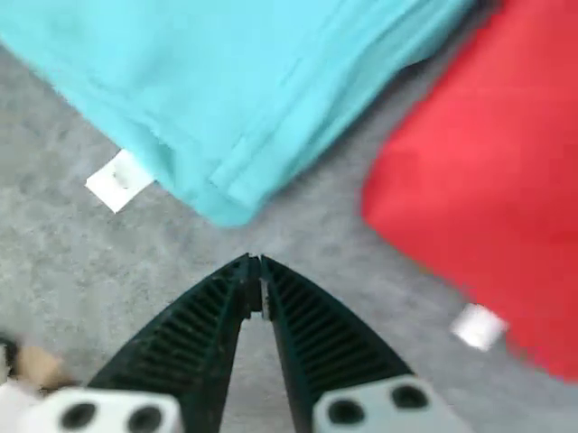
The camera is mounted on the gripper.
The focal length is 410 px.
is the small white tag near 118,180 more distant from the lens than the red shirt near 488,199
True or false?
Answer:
true
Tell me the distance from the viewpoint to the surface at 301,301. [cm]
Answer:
11.0 cm or so.
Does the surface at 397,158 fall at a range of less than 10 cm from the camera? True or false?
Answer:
false
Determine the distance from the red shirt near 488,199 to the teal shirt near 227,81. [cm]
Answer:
That's roughly 9.6 cm.
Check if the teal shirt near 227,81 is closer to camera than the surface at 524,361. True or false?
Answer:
true
